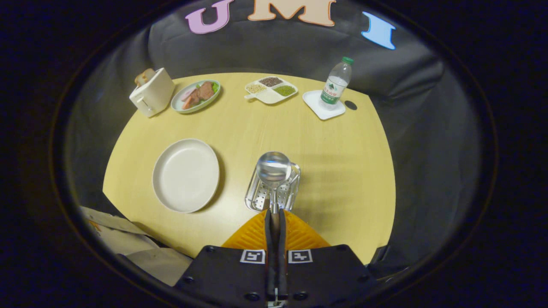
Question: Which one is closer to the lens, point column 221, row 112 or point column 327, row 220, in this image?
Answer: Point column 327, row 220.

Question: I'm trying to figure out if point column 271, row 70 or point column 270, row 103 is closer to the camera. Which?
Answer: Point column 270, row 103.

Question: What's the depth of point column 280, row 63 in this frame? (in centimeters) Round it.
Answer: About 53 cm.

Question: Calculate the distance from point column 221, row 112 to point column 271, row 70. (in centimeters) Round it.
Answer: About 41 cm.

